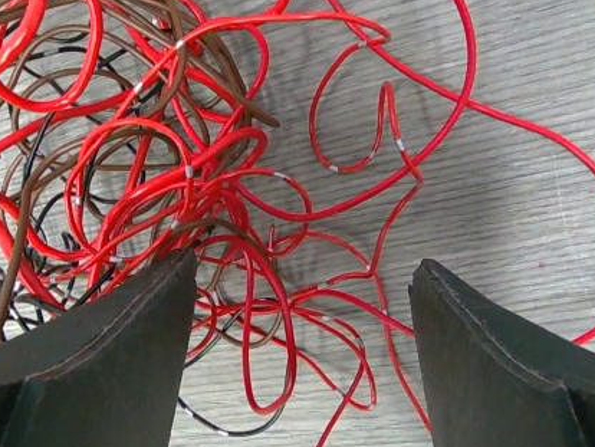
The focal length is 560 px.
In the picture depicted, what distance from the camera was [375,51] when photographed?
0.496ft

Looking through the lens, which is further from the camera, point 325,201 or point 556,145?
point 325,201

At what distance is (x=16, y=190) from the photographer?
0.203 metres

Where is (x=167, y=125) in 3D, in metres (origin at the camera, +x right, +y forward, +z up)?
(-0.040, 0.172, 0.030)

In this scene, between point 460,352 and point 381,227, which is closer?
point 460,352

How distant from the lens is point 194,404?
0.650ft

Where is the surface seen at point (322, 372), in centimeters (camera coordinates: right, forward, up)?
(0.8, 18.0, -4.7)

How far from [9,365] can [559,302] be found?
13.5cm

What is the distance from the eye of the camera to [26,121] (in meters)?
0.195

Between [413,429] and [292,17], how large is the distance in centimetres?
12.7

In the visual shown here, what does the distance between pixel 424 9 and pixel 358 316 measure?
9.1cm

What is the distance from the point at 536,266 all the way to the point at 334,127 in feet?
0.226

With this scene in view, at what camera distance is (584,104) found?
0.142 metres

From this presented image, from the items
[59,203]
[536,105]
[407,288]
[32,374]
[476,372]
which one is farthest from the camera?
[59,203]

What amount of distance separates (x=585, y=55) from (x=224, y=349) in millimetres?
139

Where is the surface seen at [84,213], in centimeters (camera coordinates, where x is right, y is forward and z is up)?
(-7.3, 19.4, 0.4)

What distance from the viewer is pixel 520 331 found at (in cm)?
9.4

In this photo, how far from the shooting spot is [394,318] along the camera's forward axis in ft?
0.556

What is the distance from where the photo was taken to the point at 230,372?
0.627 feet

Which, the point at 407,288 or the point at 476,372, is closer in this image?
the point at 476,372

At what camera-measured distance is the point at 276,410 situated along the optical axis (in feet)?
0.607

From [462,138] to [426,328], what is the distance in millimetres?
55

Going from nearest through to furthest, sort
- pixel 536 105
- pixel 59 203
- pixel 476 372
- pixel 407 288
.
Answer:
pixel 476 372, pixel 536 105, pixel 407 288, pixel 59 203
